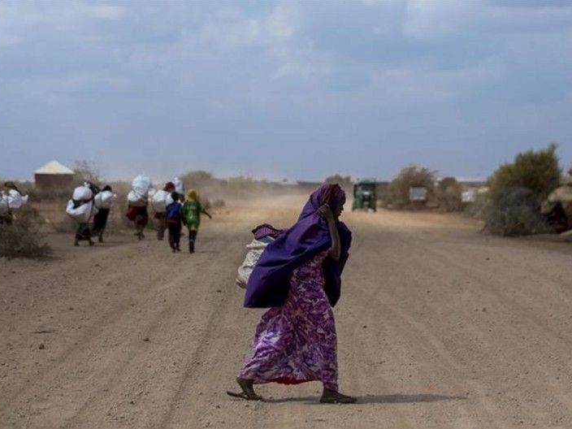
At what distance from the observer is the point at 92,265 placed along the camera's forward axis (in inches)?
776

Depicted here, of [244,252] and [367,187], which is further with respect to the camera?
[367,187]

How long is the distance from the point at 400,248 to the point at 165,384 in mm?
16820

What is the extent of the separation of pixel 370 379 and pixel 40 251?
12792 mm

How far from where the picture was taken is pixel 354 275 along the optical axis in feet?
60.4

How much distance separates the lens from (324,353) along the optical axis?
8357 millimetres

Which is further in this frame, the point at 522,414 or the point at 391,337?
the point at 391,337

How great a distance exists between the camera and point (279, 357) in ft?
27.5

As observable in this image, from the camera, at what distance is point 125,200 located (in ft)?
125

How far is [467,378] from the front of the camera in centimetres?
939

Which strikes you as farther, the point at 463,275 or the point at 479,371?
the point at 463,275

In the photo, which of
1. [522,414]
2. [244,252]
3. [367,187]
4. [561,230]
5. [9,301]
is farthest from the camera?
[367,187]

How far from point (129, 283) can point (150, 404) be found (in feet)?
28.8

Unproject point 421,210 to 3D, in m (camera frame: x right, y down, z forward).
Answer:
(8.69, -0.29, 67.43)

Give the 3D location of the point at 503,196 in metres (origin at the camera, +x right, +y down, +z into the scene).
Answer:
(7.28, -0.61, 35.16)

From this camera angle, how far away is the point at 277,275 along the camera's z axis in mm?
8196

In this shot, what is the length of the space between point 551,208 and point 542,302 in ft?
66.8

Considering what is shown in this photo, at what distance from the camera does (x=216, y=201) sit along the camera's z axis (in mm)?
71101

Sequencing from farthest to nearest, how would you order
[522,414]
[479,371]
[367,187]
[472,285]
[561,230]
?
1. [367,187]
2. [561,230]
3. [472,285]
4. [479,371]
5. [522,414]

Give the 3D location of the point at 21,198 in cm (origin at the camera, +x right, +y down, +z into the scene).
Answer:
(-540, -32, 2153)

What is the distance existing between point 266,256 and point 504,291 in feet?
27.4

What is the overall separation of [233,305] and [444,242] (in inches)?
582

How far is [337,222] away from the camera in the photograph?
8286mm
